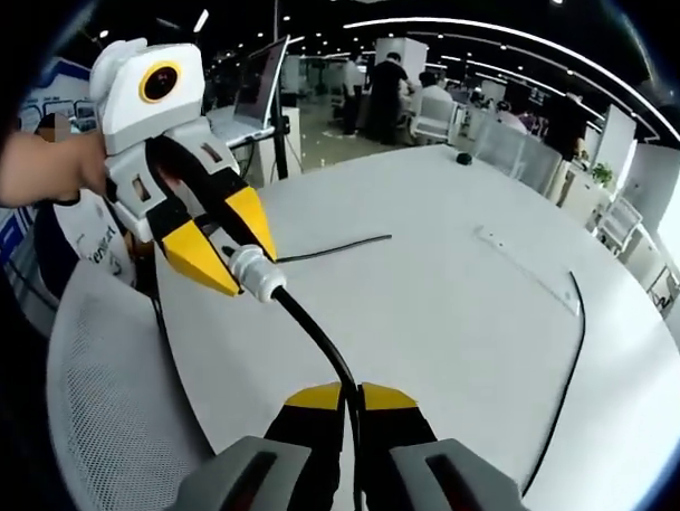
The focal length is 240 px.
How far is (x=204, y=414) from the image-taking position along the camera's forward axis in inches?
7.50

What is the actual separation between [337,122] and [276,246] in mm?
4242

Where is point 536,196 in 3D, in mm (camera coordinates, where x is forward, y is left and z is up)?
(656, -751, 243)

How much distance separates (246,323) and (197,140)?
0.758 feet

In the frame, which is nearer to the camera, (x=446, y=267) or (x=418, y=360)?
(x=418, y=360)

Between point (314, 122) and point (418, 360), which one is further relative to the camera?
point (314, 122)

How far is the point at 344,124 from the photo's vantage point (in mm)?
3448

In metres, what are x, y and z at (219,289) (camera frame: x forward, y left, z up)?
(0.108, 0.061, -0.016)

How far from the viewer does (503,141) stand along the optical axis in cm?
82.7

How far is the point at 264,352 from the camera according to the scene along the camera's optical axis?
256mm

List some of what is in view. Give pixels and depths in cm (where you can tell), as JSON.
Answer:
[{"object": "cable", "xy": [318, 341]}, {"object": "gland", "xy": [258, 274], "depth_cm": 10.5}]

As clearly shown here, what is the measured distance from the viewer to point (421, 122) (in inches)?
86.13

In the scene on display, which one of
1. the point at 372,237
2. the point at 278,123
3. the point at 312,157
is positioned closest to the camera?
the point at 372,237

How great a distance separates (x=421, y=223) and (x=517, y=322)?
26.7 centimetres

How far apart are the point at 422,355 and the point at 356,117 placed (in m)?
3.896

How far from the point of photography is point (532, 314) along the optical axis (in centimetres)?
28.6

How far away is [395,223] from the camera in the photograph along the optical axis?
1.487ft

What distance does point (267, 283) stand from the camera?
10.4cm
